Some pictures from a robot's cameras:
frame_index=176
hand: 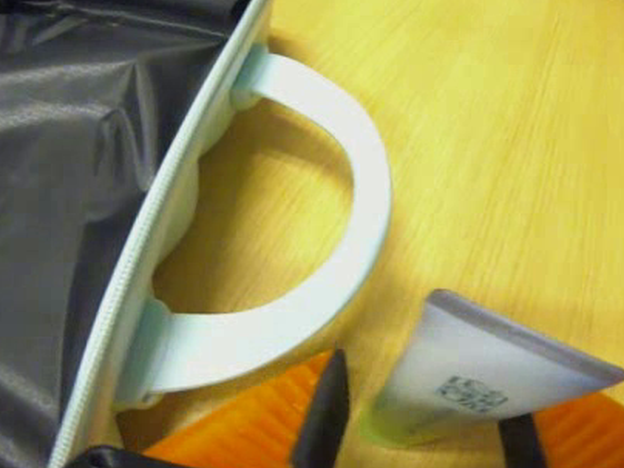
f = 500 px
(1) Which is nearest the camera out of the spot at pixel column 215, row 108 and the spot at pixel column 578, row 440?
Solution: the spot at pixel column 578, row 440
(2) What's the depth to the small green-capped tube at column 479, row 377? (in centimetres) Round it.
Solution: approx. 9 cm
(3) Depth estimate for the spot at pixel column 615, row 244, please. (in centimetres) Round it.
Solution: approx. 23 cm
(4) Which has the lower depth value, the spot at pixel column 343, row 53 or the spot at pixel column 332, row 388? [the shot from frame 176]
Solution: the spot at pixel column 332, row 388
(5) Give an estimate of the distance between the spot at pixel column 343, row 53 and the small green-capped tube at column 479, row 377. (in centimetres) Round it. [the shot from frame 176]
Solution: approx. 26 cm
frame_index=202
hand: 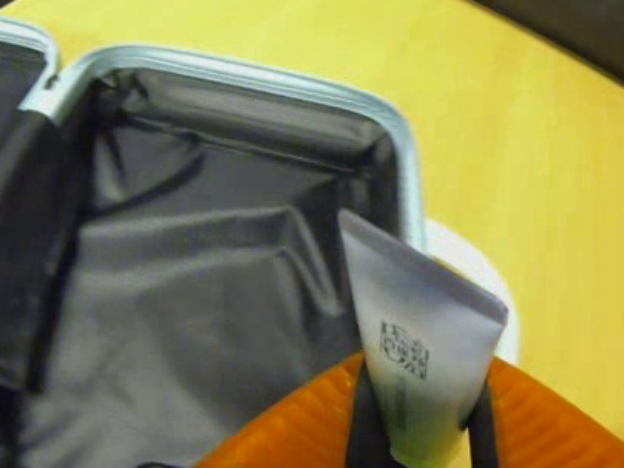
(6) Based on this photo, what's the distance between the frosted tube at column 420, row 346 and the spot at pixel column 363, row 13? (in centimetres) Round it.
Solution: approx. 51 cm
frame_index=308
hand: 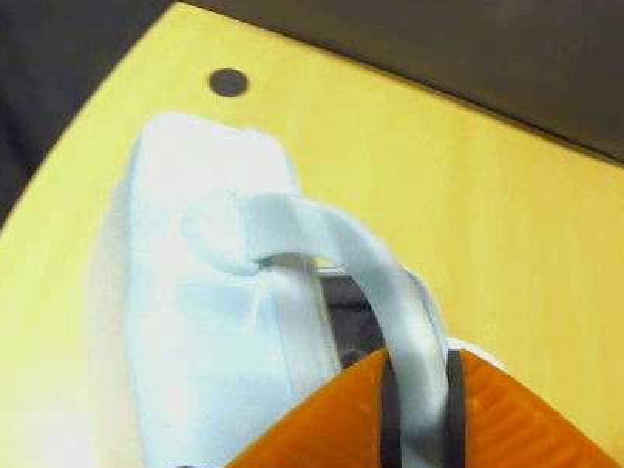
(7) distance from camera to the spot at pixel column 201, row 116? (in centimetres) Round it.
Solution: approx. 59 cm
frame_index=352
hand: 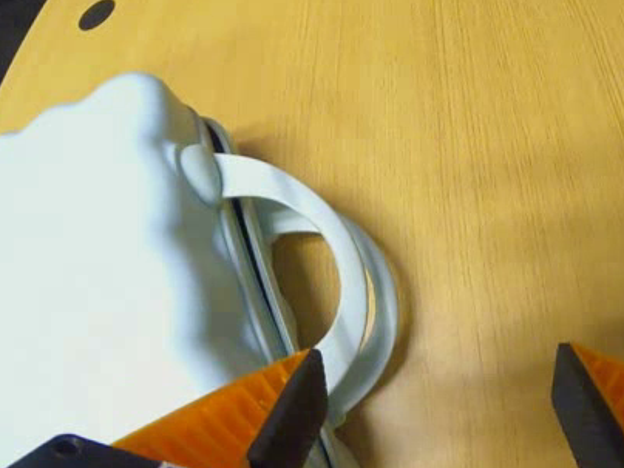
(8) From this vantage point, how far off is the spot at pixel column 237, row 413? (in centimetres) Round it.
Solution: approx. 13 cm
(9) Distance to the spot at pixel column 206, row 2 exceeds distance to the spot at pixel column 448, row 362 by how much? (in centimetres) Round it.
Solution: approx. 19 cm
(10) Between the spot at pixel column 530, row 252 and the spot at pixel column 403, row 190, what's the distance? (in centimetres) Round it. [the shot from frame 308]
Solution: approx. 19 cm
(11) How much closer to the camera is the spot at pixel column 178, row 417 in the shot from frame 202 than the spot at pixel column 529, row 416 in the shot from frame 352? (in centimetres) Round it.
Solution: 4 cm
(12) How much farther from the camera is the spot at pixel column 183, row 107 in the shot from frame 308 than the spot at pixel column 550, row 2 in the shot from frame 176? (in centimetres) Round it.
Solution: 21 cm
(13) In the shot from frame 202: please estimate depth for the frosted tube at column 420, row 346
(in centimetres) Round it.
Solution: approx. 10 cm
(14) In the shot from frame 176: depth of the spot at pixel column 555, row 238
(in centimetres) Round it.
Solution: approx. 22 cm
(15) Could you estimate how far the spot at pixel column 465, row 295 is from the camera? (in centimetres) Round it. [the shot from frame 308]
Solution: approx. 55 cm
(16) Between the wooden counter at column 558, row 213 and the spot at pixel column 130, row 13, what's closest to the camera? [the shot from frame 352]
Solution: the wooden counter at column 558, row 213
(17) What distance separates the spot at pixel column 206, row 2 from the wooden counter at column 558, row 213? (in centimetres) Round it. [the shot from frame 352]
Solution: approx. 46 cm
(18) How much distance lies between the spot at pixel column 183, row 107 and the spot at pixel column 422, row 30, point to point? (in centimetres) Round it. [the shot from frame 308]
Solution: approx. 34 cm
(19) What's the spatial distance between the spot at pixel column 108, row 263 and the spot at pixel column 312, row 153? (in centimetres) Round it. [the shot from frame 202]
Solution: approx. 16 cm
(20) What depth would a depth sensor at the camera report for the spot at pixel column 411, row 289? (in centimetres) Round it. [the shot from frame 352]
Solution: approx. 34 cm
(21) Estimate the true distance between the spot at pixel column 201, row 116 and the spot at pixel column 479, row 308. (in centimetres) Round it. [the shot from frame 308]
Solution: approx. 42 cm
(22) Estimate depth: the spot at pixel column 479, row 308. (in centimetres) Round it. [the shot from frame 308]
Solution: approx. 54 cm
